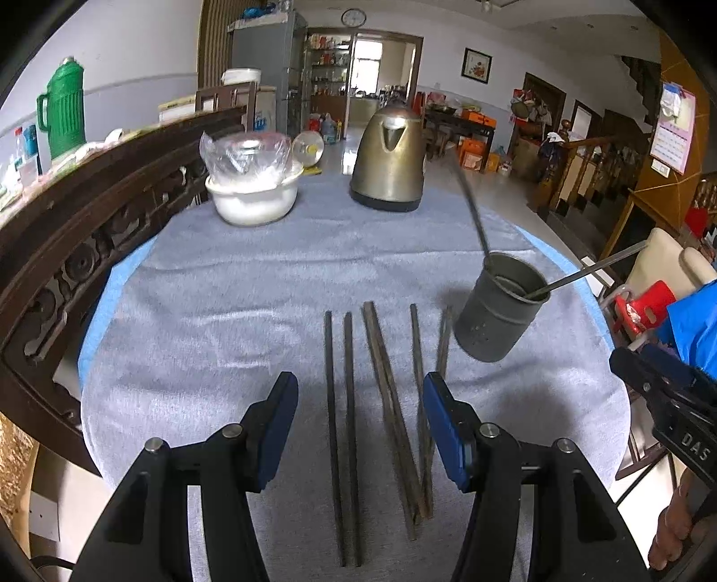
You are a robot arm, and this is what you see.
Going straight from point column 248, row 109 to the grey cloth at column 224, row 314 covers 143.0 centimetres.
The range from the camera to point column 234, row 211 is 41.7 centimetres.
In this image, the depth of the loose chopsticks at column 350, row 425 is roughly 22.6 centimetres.
